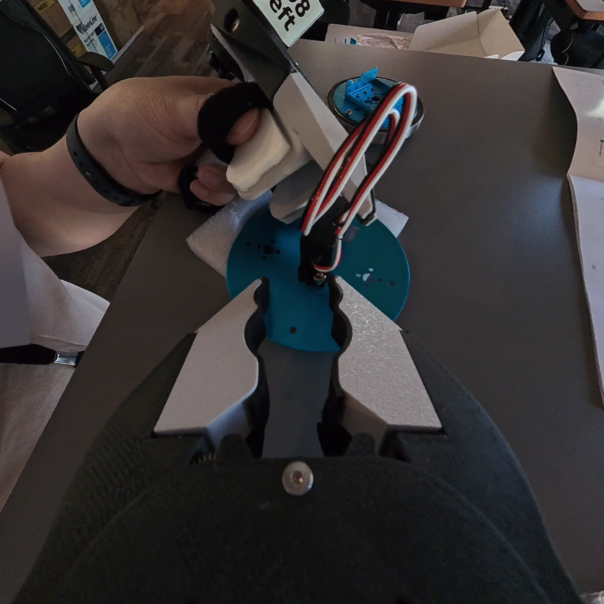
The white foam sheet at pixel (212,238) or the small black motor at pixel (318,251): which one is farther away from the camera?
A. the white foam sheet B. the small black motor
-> A
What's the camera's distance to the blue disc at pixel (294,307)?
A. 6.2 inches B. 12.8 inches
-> A
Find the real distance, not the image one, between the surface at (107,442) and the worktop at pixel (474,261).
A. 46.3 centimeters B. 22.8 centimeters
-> B
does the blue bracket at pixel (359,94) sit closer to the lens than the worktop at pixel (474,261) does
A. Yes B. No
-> B
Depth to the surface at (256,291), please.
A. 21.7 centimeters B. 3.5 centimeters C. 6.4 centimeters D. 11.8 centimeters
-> D
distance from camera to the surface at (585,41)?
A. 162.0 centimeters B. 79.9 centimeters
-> A
